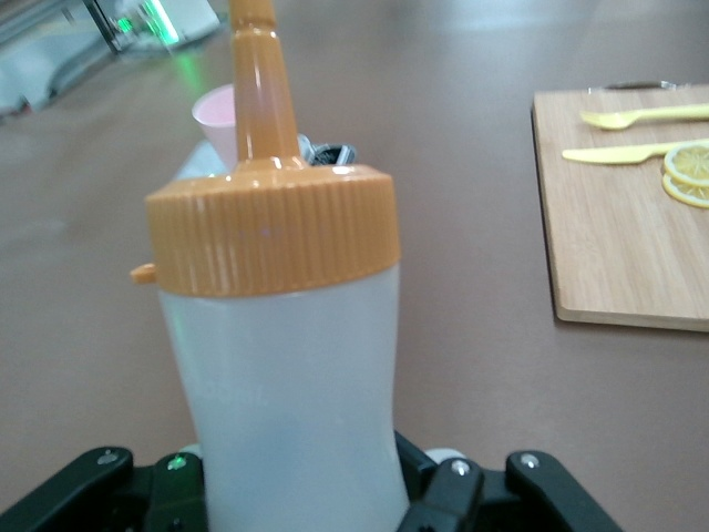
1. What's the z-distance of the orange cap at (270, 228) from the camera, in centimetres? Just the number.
6.5
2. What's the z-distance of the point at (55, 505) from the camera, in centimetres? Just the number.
8.6
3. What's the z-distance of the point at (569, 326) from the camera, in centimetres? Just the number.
33.2
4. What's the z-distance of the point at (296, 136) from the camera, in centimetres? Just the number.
8.1
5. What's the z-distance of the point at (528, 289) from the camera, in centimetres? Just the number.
36.1
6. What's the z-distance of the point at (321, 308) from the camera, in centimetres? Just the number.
7.1
